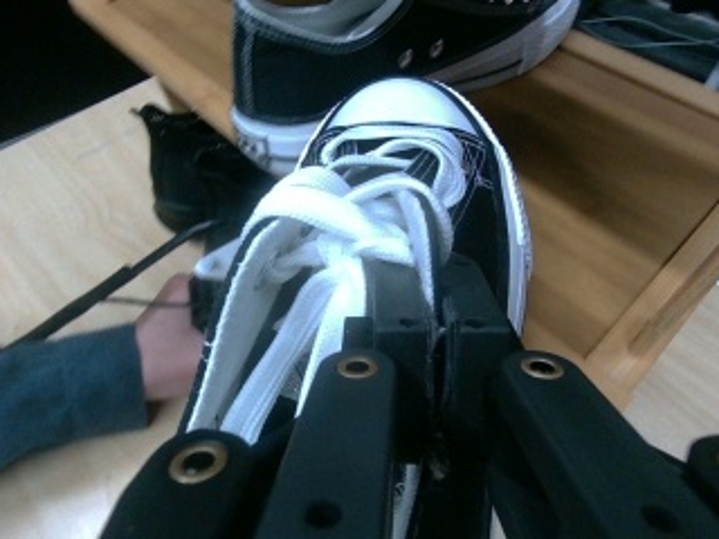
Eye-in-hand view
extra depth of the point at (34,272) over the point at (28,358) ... 5.9 inches
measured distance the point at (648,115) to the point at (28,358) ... 16.2 inches
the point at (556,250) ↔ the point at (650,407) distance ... 8.7 inches
